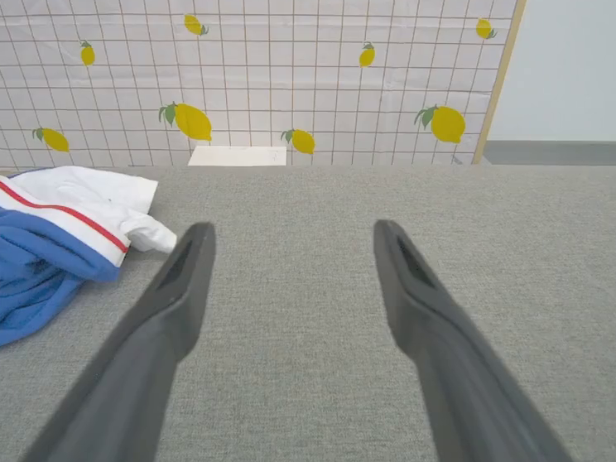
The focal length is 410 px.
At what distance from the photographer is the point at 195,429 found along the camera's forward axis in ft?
0.691

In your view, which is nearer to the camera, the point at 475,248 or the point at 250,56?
the point at 475,248

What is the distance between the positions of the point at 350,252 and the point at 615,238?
0.739 feet

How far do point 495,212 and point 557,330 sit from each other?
0.423 ft

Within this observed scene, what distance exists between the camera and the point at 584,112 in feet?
3.461

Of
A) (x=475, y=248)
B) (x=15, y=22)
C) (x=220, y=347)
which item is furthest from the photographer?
(x=15, y=22)

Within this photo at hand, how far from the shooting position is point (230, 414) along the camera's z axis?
0.713 feet

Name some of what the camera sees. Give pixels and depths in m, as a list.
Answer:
- jersey (7, 253): 0.237 m

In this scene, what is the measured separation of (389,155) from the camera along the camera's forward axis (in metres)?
0.907

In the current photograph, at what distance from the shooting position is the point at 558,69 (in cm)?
98.4

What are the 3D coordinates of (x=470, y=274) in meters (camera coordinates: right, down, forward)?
(0.117, 0.031, 0.307)

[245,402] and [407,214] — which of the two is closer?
[245,402]

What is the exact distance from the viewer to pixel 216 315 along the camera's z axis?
267mm

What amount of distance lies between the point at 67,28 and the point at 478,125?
2.789 ft

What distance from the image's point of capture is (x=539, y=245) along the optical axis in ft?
1.114

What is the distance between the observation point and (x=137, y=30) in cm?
73.0

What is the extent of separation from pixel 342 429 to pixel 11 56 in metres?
0.925

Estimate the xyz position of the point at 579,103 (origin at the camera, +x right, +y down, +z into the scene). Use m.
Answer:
(0.677, -0.319, 1.040)
